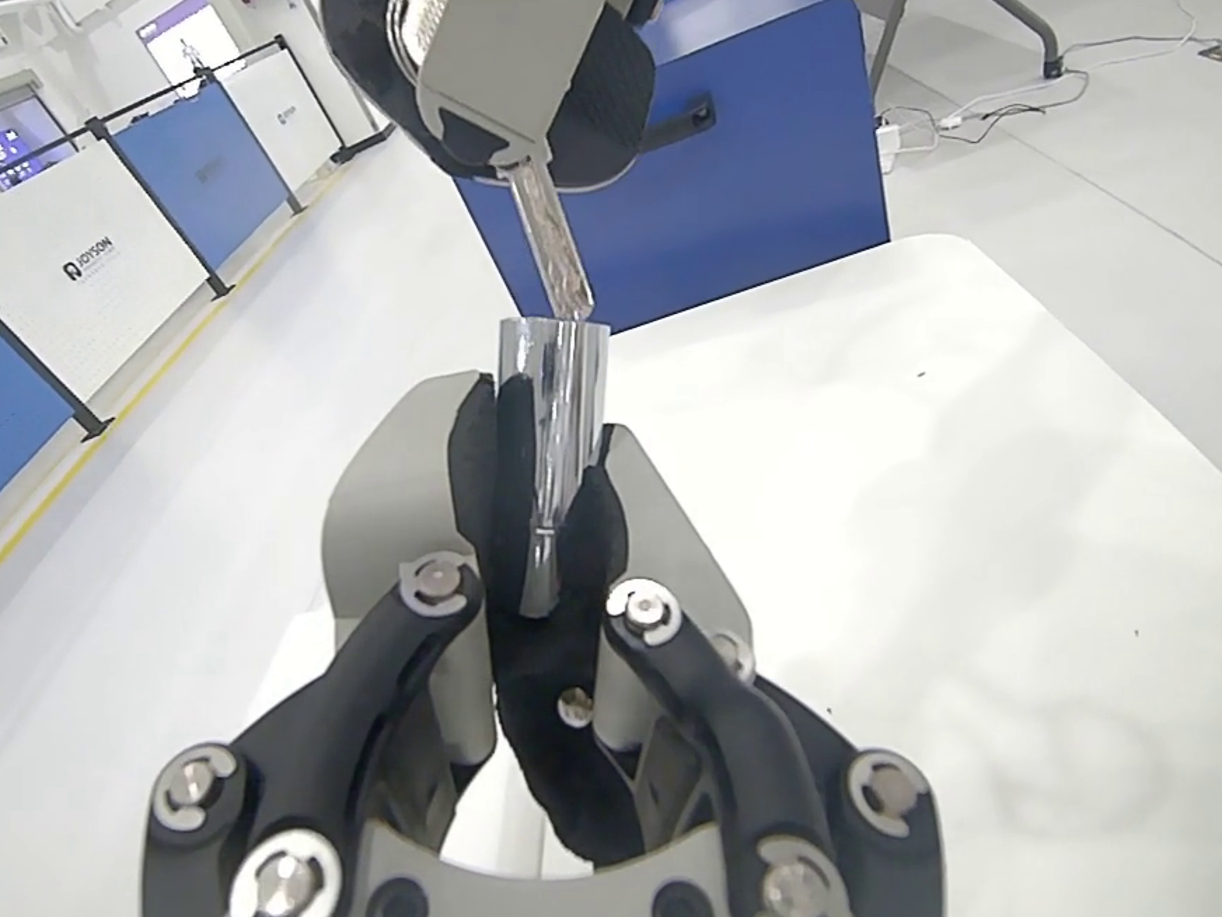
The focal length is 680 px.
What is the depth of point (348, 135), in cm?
603.2
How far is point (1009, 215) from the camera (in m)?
1.616
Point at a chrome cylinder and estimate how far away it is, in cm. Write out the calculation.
Location: (564, 359)
Endpoints: (535, 616), (555, 318)
Span in pixels = √((555 - 535)² + (616 - 318)²) = 299 px
Real span ≈ 5.1 cm
Depth = focal length × real span / span in pixels = 680 × 5.1 / 299 = 11.6 cm
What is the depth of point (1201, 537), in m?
0.313
